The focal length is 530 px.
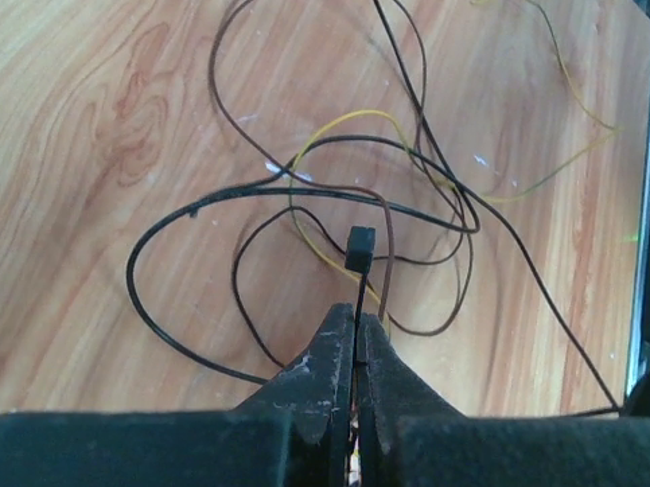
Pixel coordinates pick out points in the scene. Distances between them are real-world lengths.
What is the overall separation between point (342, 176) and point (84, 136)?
125 mm

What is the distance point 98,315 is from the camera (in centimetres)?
21.0

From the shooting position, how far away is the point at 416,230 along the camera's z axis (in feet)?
0.987

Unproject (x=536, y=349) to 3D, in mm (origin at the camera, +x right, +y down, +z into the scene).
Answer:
(137, 68, 330)

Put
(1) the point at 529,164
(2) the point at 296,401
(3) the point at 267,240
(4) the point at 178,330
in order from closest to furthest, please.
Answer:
(2) the point at 296,401
(4) the point at 178,330
(3) the point at 267,240
(1) the point at 529,164

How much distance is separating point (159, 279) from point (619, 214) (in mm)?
366

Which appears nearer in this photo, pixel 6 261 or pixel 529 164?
pixel 6 261

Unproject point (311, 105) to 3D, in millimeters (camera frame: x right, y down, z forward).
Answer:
(-7, -73, 283)

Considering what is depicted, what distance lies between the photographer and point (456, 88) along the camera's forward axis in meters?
0.345

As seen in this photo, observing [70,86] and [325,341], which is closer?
[325,341]

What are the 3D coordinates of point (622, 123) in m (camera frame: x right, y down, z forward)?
(0.262, -0.106, 0.447)

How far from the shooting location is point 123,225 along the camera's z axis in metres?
0.221

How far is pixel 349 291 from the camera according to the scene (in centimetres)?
26.9

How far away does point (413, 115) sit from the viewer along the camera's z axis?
319mm

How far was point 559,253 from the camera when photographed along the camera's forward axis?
14.27 inches

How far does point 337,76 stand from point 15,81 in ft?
0.511

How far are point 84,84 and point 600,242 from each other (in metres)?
0.361

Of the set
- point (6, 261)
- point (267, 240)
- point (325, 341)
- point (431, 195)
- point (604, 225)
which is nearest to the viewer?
point (325, 341)

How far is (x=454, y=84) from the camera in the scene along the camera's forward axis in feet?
1.131

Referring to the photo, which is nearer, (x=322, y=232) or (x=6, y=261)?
(x=6, y=261)

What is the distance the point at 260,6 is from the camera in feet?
0.919

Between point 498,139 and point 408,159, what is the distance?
0.284 feet

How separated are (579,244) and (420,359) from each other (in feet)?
0.582
